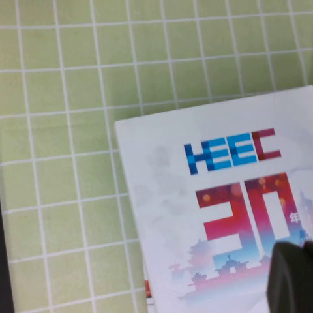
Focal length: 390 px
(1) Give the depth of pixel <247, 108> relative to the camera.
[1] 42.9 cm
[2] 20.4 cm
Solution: [1]
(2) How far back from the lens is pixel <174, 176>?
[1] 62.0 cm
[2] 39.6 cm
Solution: [2]
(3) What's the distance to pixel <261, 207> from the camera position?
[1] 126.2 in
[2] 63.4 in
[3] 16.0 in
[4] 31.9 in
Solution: [3]
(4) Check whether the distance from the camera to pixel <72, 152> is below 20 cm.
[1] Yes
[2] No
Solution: [2]
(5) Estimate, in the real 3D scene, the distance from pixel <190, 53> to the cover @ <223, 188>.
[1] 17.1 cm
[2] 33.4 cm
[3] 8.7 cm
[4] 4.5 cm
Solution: [1]
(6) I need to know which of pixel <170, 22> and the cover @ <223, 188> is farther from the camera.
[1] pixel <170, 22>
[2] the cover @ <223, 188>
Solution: [1]
